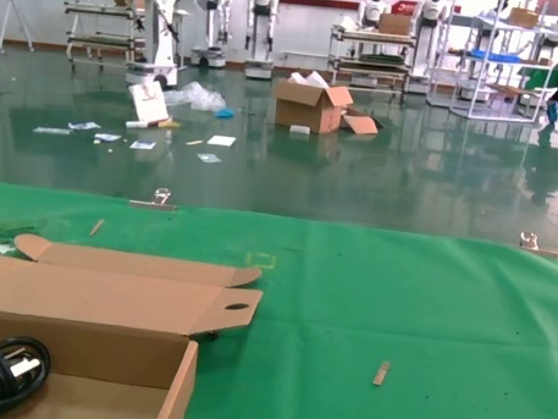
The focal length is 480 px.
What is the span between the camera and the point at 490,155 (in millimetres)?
4096

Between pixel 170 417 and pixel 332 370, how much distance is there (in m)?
0.17

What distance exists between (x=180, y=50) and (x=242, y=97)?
172.7 centimetres

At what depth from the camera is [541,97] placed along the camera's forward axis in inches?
193.24

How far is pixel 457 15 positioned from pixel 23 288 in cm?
585.0

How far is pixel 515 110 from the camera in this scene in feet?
17.37

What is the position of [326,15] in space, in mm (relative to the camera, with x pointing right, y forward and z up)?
(604, 6128, 2451)

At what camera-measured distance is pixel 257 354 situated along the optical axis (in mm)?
450

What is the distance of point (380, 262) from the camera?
64.4 centimetres

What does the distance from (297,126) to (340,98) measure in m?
0.45

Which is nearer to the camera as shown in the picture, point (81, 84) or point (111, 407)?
point (111, 407)

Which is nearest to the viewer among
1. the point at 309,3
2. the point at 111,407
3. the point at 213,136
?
the point at 111,407

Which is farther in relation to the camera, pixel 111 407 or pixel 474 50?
pixel 474 50

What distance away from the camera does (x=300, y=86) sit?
422.9 cm

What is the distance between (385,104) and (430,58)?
2.842 feet

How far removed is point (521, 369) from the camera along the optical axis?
45.6cm

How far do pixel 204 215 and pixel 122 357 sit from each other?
0.36m

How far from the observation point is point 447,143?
4298mm

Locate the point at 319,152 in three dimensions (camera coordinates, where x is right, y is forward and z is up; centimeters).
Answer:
(32.0, 381.4, 45.2)

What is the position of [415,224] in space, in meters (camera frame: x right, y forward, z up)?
(0.794, 2.764, -0.086)

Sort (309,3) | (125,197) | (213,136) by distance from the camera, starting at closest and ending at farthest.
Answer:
1. (125,197)
2. (213,136)
3. (309,3)

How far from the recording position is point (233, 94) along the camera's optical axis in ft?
17.75

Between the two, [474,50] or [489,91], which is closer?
[474,50]
